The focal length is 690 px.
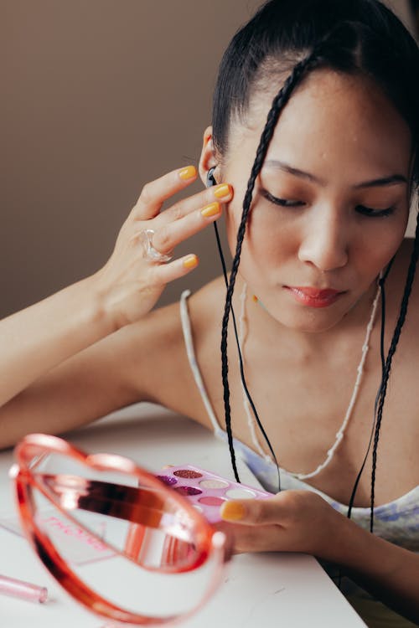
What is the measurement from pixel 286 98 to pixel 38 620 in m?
0.53

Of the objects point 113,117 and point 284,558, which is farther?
point 113,117

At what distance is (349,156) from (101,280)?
1.28 feet

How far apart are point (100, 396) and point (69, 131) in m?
0.74

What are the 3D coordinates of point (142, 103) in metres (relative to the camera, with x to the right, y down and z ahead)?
(-0.15, -0.46, 1.52)

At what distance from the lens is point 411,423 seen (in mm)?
901

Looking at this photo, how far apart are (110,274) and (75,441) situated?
243 millimetres

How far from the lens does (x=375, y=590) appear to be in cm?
71

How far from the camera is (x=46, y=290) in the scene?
156 centimetres

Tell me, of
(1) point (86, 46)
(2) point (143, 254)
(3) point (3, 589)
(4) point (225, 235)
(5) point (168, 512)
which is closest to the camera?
(5) point (168, 512)

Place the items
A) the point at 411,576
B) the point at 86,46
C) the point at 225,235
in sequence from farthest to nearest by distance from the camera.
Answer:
the point at 225,235, the point at 86,46, the point at 411,576

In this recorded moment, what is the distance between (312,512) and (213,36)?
122 centimetres

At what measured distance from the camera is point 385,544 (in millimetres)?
698

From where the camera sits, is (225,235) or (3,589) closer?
(3,589)

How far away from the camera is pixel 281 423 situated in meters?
0.94

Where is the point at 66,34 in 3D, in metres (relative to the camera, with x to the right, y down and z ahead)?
(-0.29, -0.57, 1.42)

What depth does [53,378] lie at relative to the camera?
97cm

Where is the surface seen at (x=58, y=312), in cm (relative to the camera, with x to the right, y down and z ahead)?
(-20, 0, 93)

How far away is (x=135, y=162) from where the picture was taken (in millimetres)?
1553

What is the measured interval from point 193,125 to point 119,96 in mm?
182

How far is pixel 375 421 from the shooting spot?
0.91 meters

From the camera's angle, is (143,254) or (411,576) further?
(143,254)

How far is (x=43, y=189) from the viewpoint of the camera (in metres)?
1.51
